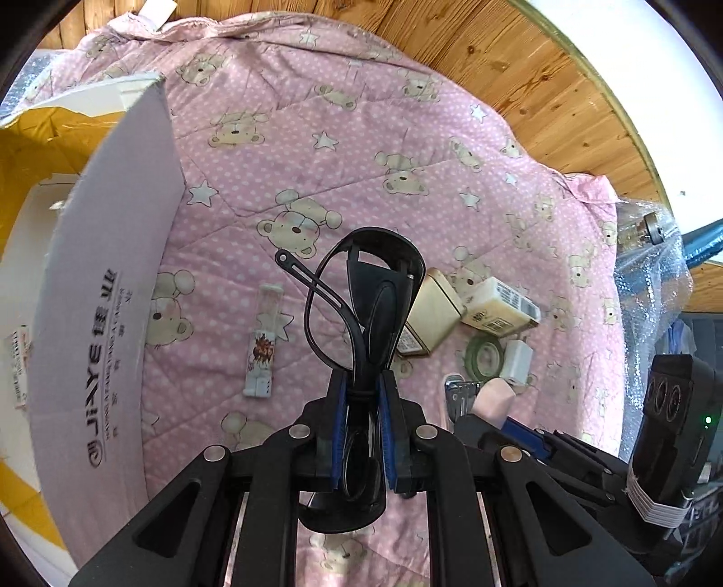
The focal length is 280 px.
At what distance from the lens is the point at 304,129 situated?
23.5 cm

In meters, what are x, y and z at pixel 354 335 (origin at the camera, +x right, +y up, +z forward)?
(-0.003, -0.012, 0.112)

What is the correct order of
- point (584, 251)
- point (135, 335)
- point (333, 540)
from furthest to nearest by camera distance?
point (584, 251)
point (333, 540)
point (135, 335)

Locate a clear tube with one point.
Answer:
[263, 334]

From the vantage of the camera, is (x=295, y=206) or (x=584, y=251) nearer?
(x=295, y=206)

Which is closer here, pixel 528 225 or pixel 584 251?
pixel 528 225

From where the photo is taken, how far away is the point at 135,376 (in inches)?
5.46

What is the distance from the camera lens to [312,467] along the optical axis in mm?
67

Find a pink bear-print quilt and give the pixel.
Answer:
(362, 135)

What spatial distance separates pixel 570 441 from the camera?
131mm

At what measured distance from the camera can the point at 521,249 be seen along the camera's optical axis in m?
0.31

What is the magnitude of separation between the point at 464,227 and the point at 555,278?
182 mm

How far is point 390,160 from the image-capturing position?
262mm

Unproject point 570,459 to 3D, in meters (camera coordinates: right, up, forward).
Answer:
(0.134, -0.099, 0.118)

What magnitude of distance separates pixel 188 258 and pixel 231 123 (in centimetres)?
14.8

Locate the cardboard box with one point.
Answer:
[105,290]

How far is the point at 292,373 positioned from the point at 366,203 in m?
0.16

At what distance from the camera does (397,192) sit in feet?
0.84

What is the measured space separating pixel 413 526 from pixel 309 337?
0.664ft

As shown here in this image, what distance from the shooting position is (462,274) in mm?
265
